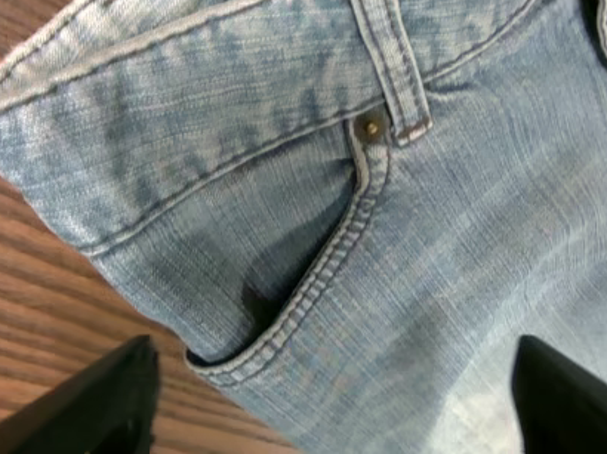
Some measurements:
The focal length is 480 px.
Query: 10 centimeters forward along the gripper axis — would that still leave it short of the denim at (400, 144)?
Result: no
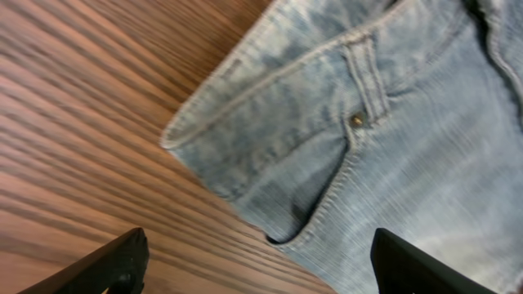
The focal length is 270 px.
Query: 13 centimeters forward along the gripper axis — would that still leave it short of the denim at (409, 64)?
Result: no
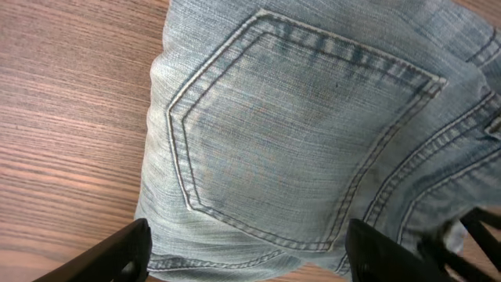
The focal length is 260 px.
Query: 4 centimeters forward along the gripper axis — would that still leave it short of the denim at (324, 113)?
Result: yes
